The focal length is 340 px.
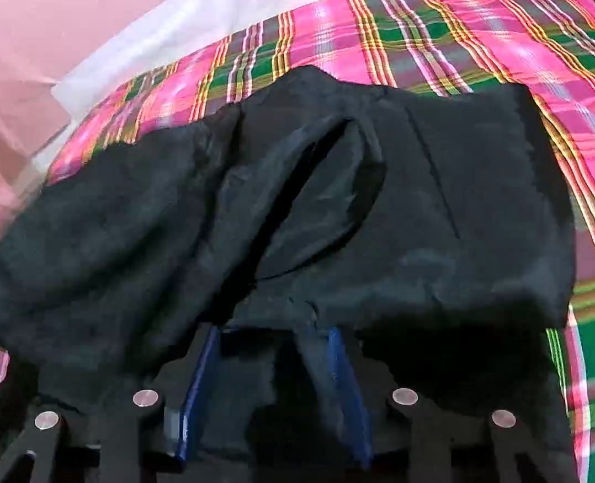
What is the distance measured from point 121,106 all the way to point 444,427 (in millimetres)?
780

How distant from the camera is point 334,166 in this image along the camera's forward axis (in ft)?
0.59

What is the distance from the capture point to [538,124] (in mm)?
161

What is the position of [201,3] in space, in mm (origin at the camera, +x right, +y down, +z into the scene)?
(-195, -516, 581)

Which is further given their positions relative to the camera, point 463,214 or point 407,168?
point 407,168

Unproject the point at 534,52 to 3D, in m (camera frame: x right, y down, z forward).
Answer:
(0.308, -0.242, 0.306)

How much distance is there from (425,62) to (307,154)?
0.963 ft

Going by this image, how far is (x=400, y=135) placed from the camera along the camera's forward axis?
18.4 centimetres

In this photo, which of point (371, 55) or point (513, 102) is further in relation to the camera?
point (371, 55)

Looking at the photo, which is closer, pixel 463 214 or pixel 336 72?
pixel 463 214

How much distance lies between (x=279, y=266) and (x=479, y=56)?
0.37 meters

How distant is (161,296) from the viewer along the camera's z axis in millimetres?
166

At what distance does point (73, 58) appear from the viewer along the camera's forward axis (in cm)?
67.1

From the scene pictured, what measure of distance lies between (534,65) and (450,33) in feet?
0.45

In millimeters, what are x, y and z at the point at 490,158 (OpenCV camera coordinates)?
(104, -45, 158)

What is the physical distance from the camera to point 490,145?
0.16 metres

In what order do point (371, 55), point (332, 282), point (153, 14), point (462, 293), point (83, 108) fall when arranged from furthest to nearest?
point (83, 108)
point (153, 14)
point (371, 55)
point (332, 282)
point (462, 293)

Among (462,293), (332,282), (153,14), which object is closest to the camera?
(462,293)

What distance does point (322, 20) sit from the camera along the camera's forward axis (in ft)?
1.69

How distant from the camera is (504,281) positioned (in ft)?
0.42

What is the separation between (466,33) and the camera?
36.9 cm

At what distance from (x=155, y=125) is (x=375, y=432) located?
55.1 centimetres

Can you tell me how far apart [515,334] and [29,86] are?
121.9 centimetres
